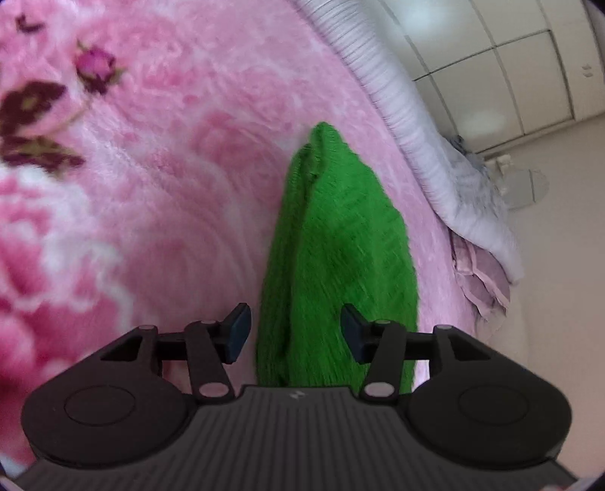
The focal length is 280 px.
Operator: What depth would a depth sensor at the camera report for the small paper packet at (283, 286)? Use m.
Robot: not found
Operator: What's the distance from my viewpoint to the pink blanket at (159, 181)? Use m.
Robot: 0.145
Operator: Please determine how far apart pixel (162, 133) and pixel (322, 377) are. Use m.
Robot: 0.179
